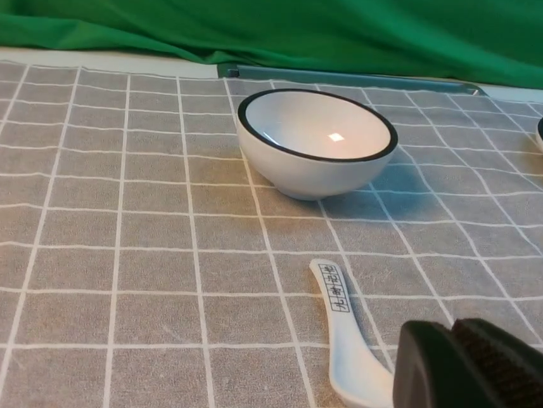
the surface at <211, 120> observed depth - 51.7 cm.
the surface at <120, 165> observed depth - 43.2 cm.
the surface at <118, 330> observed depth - 29.6 cm.
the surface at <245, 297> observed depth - 33.1 cm.
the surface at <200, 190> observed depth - 42.0 cm.
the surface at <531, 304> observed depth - 36.9 cm.
